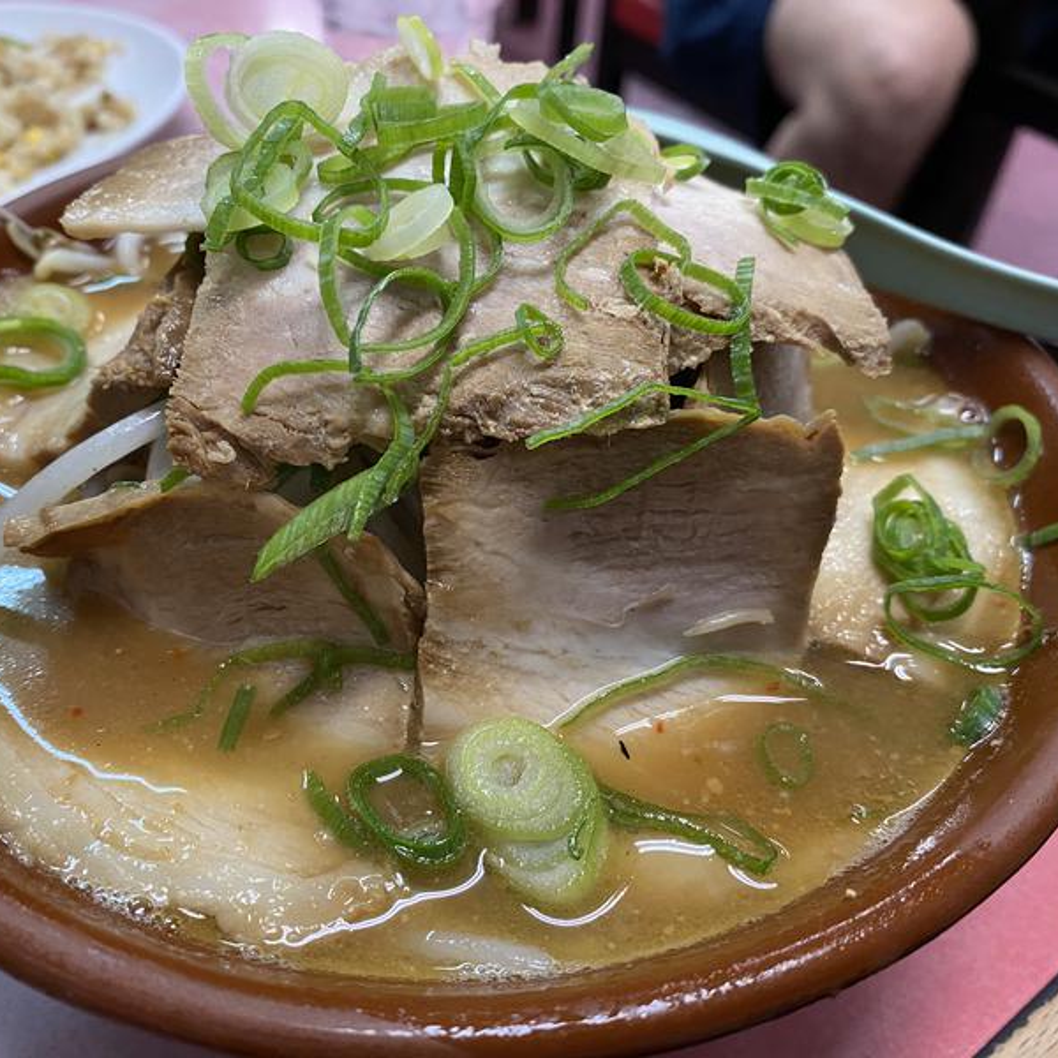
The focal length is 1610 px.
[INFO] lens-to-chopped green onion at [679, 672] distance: 24 centimetres
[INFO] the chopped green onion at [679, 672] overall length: 4 centimetres
